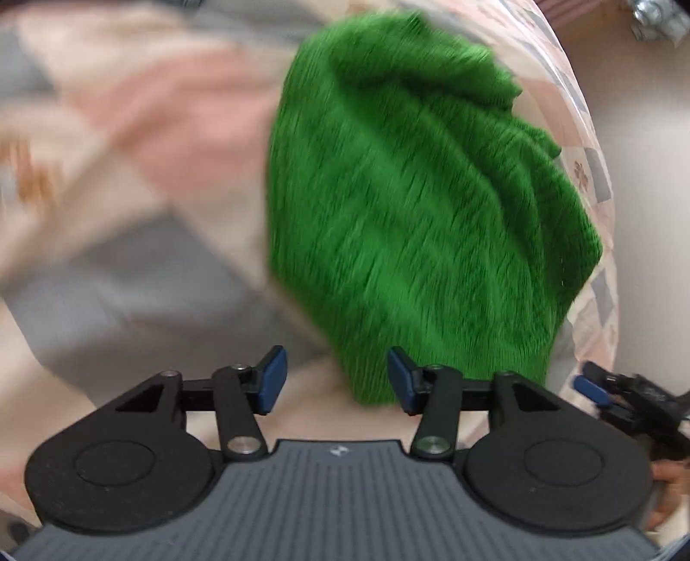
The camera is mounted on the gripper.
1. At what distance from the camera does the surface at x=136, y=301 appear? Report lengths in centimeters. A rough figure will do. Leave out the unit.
13
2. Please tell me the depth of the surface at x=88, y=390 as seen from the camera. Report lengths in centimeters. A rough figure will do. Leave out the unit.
11
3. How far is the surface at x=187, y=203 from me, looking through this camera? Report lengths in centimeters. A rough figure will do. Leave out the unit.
14
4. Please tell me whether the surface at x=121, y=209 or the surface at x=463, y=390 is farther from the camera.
surface at x=121, y=209
